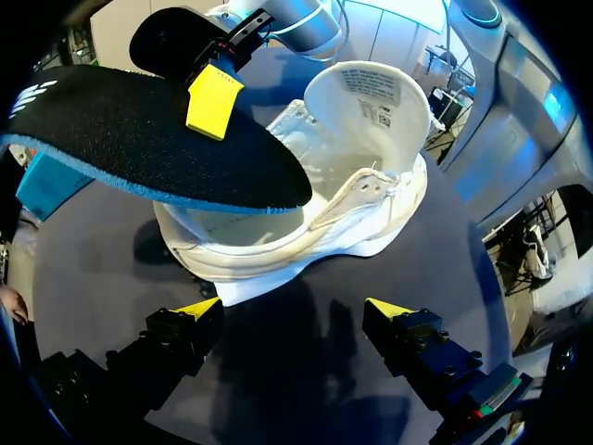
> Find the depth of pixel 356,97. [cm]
9.5 centimetres
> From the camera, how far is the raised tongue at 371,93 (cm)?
8.5 centimetres
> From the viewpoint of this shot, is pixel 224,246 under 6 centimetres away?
nope
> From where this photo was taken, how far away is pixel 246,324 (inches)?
6.3 inches
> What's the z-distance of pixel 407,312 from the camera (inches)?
3.1 inches
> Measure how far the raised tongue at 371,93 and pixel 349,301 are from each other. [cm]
17.4 centimetres
